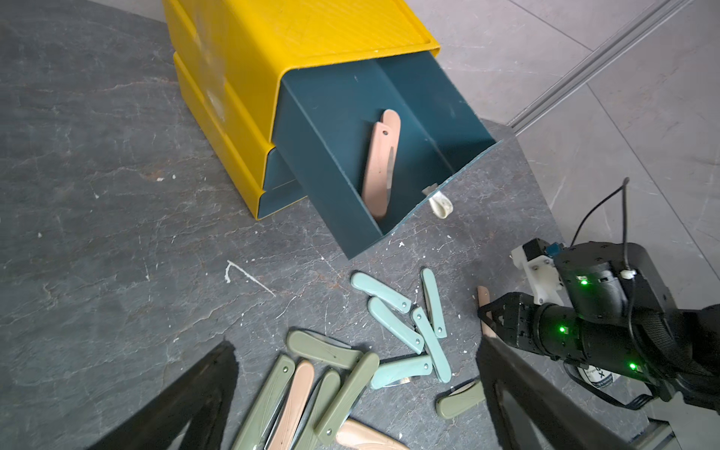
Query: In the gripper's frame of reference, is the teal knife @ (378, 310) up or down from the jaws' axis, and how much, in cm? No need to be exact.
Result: down by 18 cm
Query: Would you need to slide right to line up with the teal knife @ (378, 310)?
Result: yep
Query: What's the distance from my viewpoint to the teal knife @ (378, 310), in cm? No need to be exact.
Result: 35 cm
